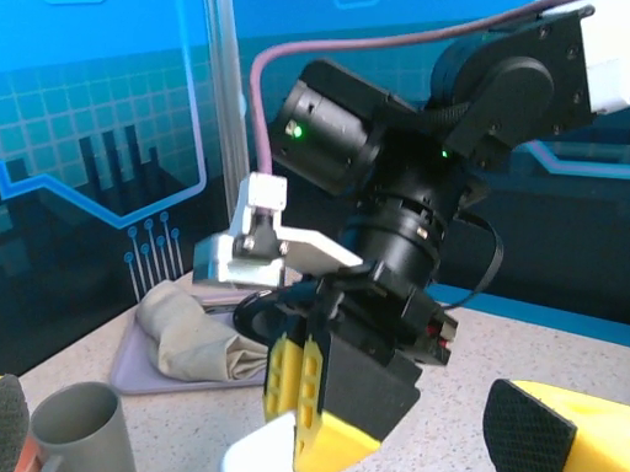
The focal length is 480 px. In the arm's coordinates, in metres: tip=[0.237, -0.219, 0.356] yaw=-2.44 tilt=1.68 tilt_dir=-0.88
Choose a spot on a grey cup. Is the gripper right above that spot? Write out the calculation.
Grey cup: pixel (79, 445)
Where the gripper would land: below the image
Offset right in the image ≈ -0.167 m
Offset up in the image ≈ 0.229 m
Image right, in the arm's axes = (cos(yaw), sin(yaw)) = (cos(-2.44), sin(-2.44)) = (-0.764, -0.645)
Image up, in the arm's axes = (-sin(yaw), cos(yaw)) = (0.645, -0.764)
Move = offset right × image right + offset up × image up = -0.167 × (-0.764, -0.645) + 0.229 × (0.645, -0.764) = (0.275, -0.067) m
Target = tip + move = (0.237, -0.219) + (0.275, -0.067) = (0.512, -0.286) m
Distance to move = √(0.275² + (-0.067)²) = 0.283 m
Lined up (within 0.02 m)? 0.283 ≥ 0.02, so no
